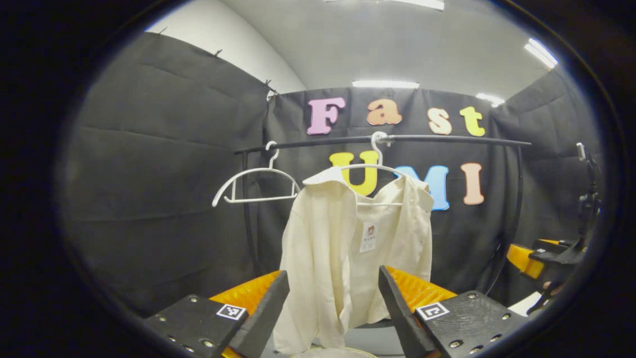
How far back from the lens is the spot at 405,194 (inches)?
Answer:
~17.1 in
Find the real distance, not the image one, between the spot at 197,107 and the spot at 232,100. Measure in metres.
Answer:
~0.325 m
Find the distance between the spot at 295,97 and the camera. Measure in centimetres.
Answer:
~135.7 cm
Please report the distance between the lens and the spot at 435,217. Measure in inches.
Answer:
~32.7 in
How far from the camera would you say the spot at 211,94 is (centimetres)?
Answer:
~91.2 cm
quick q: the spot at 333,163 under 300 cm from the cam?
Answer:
yes
